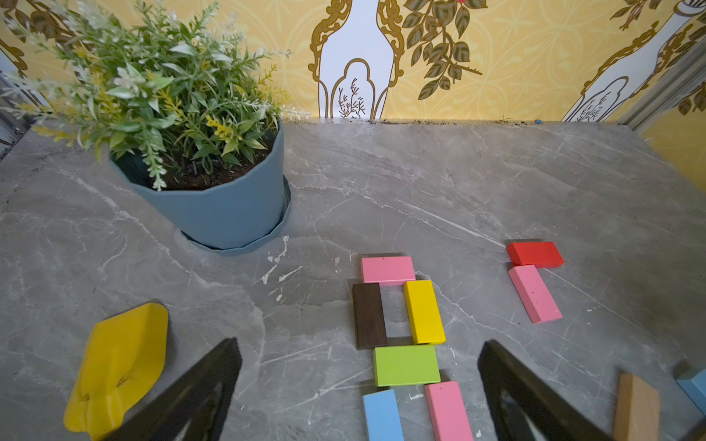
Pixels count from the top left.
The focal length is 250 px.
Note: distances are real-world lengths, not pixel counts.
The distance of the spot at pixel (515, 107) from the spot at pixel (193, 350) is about 66.3 cm.
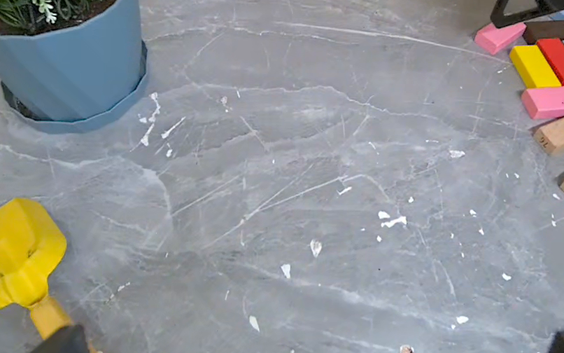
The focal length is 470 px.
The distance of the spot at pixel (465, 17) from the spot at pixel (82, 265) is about 48.3 cm.
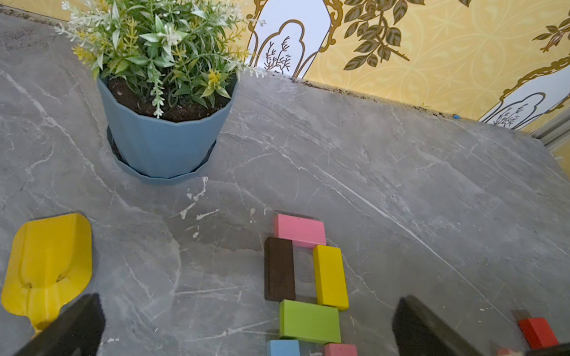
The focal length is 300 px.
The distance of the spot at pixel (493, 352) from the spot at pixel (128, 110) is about 46.5 cm.
